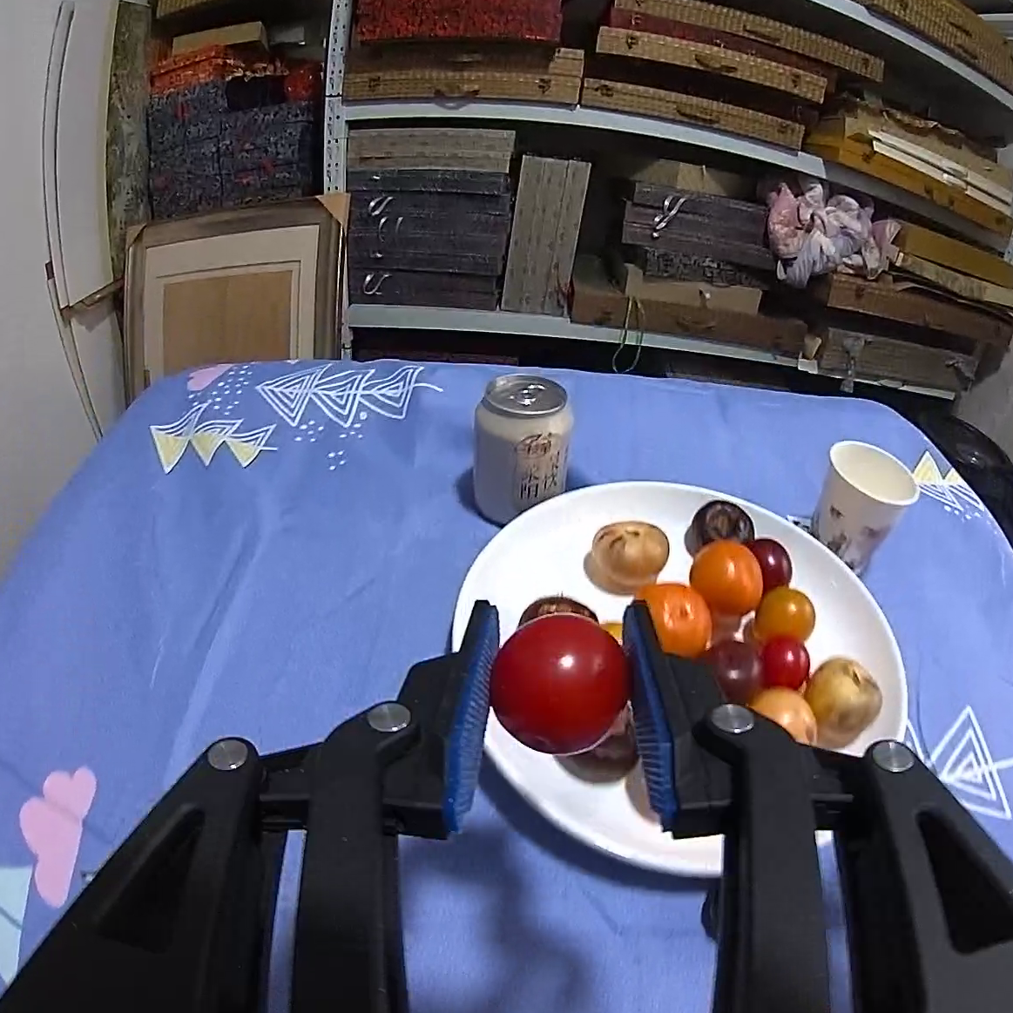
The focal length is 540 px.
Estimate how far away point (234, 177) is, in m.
1.019
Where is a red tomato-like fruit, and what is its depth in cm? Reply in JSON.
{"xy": [560, 684], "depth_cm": 10.1}
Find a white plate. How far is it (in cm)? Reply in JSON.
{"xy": [519, 557], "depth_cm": 30.7}
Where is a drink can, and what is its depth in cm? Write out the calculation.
Pixel: (523, 449)
Opposite edges: (473, 448), (569, 448)
Apparent size = 569 − 473 = 96 px
True size ≈ 6.1 cm
Depth = focal length × true size / apparent size = 540 × 6.1 / 96 = 34.3 cm
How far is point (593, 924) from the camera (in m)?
0.170
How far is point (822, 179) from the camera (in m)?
1.057
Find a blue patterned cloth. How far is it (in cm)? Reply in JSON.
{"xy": [218, 575], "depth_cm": 29.3}
